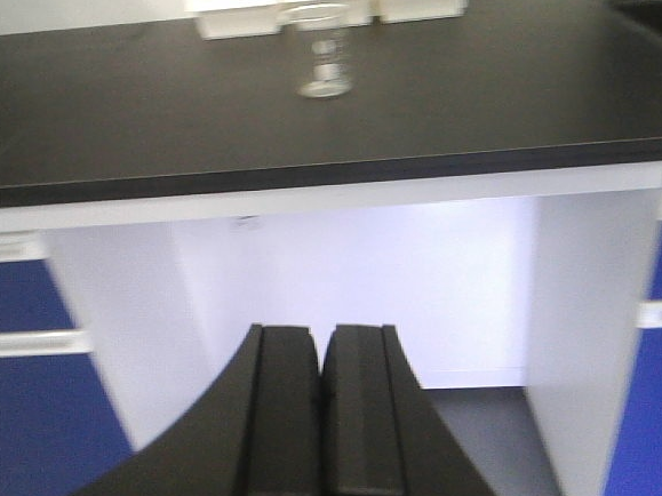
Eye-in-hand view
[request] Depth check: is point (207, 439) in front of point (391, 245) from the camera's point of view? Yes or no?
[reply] yes
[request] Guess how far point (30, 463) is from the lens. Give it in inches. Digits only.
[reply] 34.8
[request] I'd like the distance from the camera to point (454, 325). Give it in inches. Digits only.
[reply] 47.4
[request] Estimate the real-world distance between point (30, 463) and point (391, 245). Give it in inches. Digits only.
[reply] 28.2
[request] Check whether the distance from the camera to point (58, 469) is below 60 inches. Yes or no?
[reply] yes
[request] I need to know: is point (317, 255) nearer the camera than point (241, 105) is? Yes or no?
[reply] no
